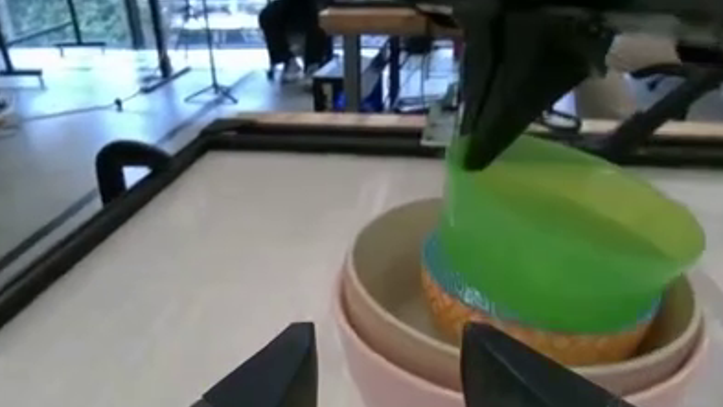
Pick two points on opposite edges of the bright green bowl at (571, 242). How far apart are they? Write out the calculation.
Actual span ≈ 9.7 cm
Edges: (448, 182), (663, 289)
Span in pixels = √((663 - 448)² + (289 - 182)²) = 240 px
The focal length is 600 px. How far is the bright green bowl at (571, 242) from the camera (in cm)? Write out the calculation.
Depth = focal length × actual span / span in pixels = 600 × 9.7 / 240 = 24.2 cm
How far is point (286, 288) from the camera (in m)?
0.486
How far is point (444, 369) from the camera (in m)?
0.236
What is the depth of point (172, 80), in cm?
444.4
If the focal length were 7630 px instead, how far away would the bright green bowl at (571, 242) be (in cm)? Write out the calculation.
Depth = focal length × actual span / span in pixels = 7630 × 9.7 / 240 = 308.4 cm
